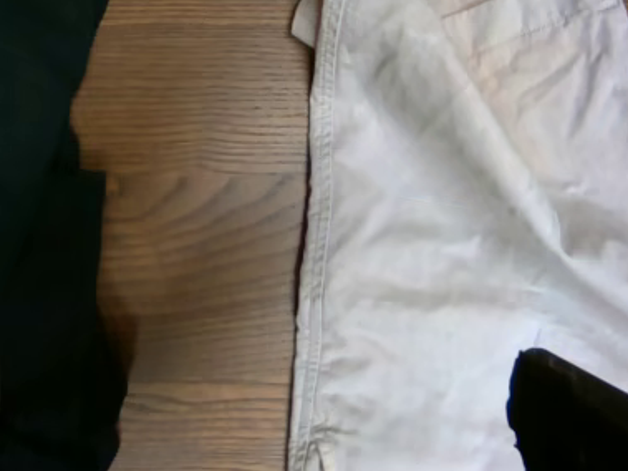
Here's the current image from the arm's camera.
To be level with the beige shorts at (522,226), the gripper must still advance 21 cm.
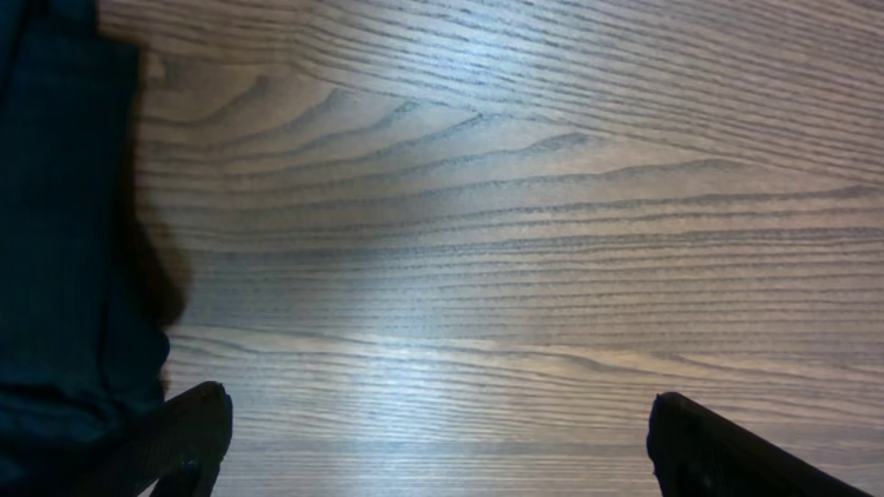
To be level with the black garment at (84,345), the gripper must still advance 7 cm.
